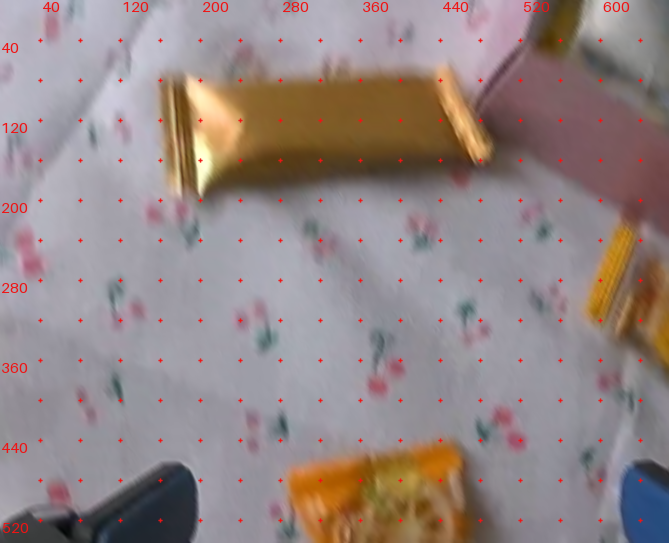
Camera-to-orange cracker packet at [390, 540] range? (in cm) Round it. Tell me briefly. 17 centimeters.
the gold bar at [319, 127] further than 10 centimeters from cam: Yep.
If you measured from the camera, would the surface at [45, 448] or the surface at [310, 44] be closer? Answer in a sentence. The surface at [45, 448] is nearer the lens.
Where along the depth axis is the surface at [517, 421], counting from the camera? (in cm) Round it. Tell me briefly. Roughly 21 centimeters from the viewpoint.
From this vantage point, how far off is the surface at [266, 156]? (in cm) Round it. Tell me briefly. About 21 centimeters from the camera.
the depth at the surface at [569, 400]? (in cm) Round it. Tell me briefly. Maybe 21 centimeters.
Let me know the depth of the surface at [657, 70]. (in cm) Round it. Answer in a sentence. The depth is 22 centimeters.
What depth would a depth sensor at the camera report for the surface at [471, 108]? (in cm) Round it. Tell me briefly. Somewhere near 24 centimeters.
